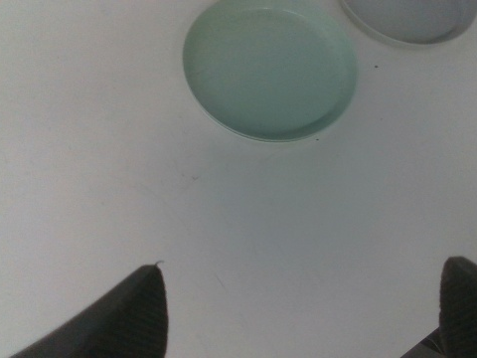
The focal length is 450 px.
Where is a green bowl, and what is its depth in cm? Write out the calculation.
Pixel: (269, 60)
Edge pixels: (184, 70), (356, 70)
Span in pixels = 356 − 184 = 172 px
True span ≈ 18.4 cm
Distance = focal length × true span / span in pixels = 450 × 18.4 / 172 = 48.1 cm
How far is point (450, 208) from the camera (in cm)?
45.8
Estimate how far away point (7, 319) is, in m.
0.36
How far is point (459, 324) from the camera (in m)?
0.11
